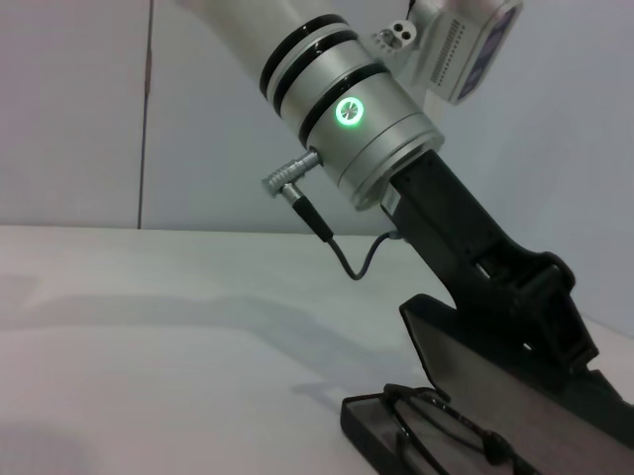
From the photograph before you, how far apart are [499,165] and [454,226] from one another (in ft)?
1.430

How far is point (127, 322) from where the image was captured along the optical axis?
1.463 ft

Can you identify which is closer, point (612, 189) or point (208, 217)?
point (612, 189)

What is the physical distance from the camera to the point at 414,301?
34.1 cm

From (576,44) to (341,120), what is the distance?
1.311 ft

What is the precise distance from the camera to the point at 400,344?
0.478 metres

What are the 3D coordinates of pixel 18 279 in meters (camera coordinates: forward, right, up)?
(0.496, -0.250, -0.032)

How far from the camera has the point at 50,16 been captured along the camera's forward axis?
1.921 ft

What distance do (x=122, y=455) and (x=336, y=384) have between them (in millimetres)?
148

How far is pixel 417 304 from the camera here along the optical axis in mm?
337

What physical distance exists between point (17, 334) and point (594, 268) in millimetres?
500

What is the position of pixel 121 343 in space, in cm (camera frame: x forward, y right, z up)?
(41.0, -13.8, -7.0)

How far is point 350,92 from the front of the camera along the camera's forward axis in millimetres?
293

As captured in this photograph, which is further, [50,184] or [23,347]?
[50,184]

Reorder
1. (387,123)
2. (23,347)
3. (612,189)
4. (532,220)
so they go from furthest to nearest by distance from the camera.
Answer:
1. (532,220)
2. (612,189)
3. (23,347)
4. (387,123)

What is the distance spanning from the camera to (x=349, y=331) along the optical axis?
491 millimetres

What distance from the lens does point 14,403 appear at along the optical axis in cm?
32.4

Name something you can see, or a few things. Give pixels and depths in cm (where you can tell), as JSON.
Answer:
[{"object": "lid", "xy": [446, 342], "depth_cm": 31.2}, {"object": "glasses", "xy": [446, 426]}]
